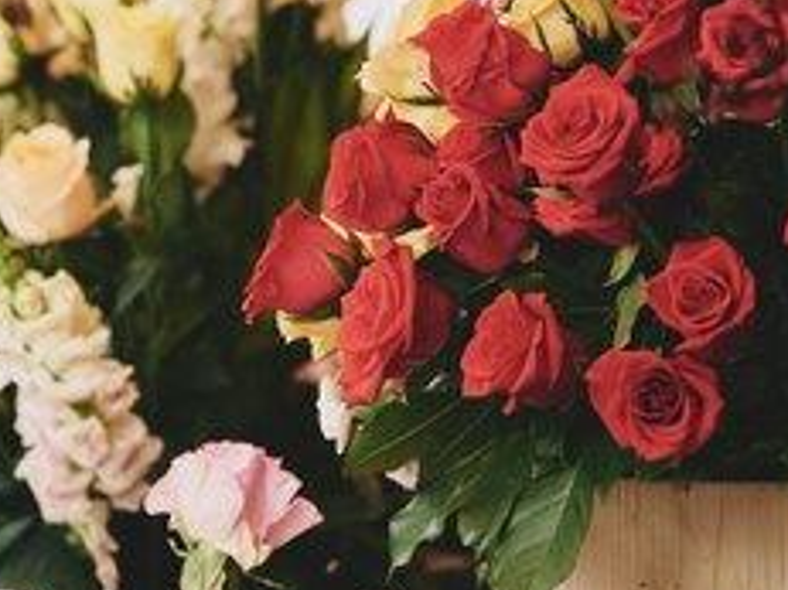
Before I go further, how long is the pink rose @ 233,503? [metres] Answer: roughly 0.06 m
